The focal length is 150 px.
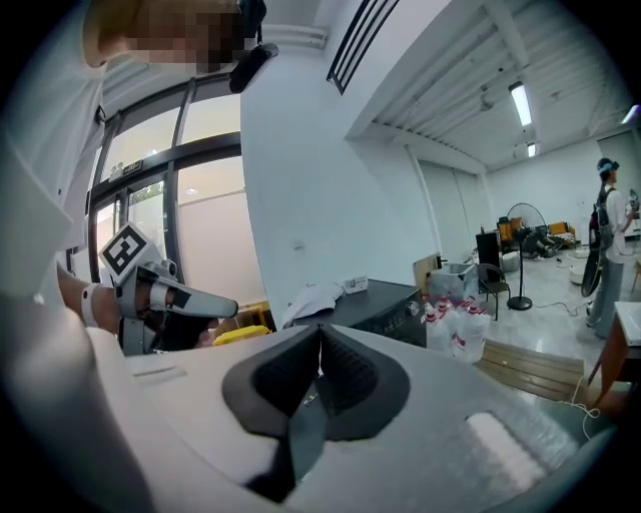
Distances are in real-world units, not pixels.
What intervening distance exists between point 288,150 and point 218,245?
1233mm

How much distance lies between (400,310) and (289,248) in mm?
999

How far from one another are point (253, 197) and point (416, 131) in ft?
8.505

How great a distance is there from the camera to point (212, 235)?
4.720 ft

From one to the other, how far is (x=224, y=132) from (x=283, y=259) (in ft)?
5.664

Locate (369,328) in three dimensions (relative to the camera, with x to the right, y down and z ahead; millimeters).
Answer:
(184, 282, 515)

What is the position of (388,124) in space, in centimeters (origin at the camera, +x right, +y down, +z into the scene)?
(95.5, -177.9, 163.9)

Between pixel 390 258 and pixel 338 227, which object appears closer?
pixel 338 227

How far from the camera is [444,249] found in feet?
7.003

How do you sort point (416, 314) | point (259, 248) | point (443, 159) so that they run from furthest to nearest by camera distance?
point (443, 159), point (259, 248), point (416, 314)

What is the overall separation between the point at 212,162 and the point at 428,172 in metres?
3.323

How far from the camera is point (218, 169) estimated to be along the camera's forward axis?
1.472 meters

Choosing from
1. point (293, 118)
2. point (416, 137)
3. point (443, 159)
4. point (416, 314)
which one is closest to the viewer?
point (416, 314)

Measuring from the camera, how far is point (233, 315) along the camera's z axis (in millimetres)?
173

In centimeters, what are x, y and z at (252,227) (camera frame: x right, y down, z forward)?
(-57.6, -21.2, 124.5)

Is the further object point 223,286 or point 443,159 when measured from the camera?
point 443,159

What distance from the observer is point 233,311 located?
0.570 ft

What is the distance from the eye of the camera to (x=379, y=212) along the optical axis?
159.7 centimetres

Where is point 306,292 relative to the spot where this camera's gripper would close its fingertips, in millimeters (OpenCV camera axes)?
(-60, 158, 683)

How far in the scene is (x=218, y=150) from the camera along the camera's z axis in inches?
55.11

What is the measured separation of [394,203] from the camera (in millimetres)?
1675

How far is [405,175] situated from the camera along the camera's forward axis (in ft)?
5.871

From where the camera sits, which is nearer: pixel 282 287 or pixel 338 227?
pixel 282 287

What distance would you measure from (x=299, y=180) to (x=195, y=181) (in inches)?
49.84

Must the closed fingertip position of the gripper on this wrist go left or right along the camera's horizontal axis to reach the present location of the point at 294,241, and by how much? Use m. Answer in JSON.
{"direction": "left", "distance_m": 0.211}

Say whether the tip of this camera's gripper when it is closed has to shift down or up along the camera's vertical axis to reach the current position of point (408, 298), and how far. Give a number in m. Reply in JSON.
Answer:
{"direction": "down", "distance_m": 0.145}

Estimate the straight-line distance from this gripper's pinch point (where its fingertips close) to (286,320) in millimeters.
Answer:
632
